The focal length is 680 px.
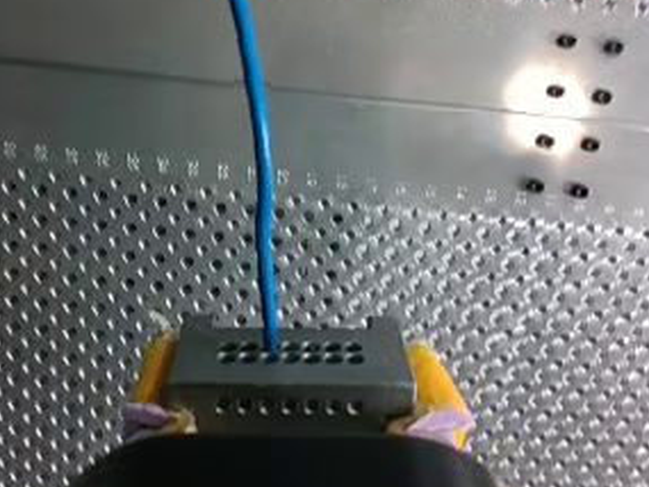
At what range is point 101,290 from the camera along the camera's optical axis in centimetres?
47.0

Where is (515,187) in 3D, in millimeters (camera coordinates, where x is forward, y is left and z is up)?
(466, -127, 37)

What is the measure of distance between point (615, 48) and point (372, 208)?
0.178 meters

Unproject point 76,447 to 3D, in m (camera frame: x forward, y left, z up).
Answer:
(0.504, 0.187, -0.153)

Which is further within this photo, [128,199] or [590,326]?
[590,326]

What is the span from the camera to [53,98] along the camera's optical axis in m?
0.432

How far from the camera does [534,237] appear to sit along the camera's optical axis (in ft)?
1.565

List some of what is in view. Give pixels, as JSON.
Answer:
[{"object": "dark connector", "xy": [288, 367]}]

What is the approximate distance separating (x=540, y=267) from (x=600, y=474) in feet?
0.580

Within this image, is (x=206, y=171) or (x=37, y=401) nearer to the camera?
(x=206, y=171)

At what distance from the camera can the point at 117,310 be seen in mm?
475

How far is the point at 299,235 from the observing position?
46.7 cm

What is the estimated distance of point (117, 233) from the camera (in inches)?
18.08

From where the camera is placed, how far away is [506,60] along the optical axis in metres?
0.442

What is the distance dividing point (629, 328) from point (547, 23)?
0.722ft

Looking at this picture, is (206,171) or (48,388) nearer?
(206,171)

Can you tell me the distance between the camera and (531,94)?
0.449 metres

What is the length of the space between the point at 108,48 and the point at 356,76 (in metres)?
0.157
